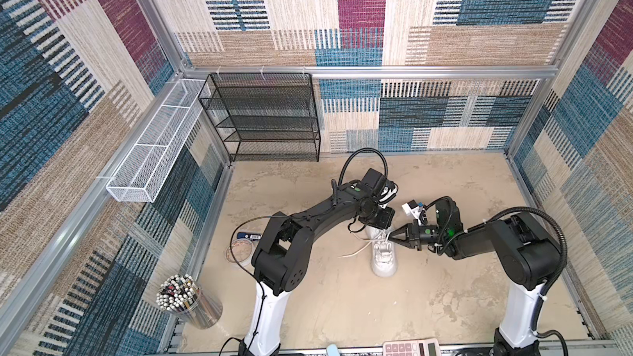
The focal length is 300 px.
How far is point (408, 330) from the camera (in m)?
0.806
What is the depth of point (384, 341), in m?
0.790
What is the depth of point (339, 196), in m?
0.688
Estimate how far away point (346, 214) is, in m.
0.678
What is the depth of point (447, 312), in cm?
83.7
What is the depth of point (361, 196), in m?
0.705
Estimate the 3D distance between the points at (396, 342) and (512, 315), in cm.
31.1
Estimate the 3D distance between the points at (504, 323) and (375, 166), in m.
0.704
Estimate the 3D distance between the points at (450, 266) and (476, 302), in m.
0.122
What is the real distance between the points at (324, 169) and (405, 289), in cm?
56.6
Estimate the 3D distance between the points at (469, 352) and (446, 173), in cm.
63.5
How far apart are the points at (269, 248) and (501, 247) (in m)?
0.439
